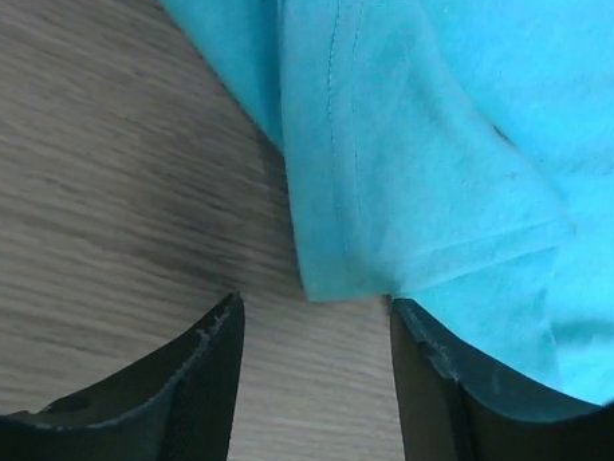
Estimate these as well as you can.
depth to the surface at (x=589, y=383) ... 21 centimetres
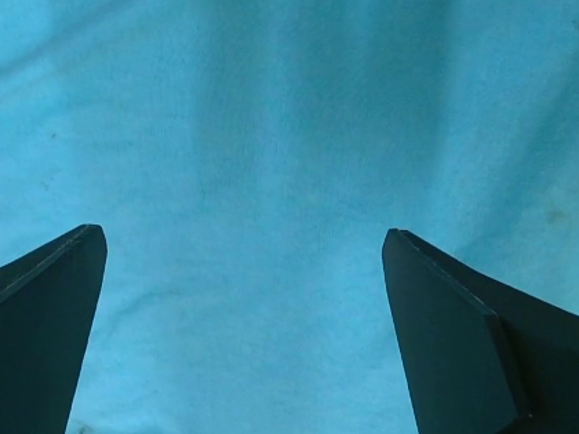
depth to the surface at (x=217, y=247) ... 23 centimetres
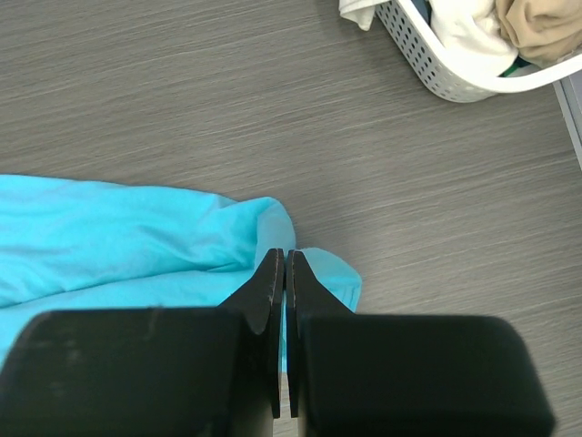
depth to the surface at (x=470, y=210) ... 37 centimetres
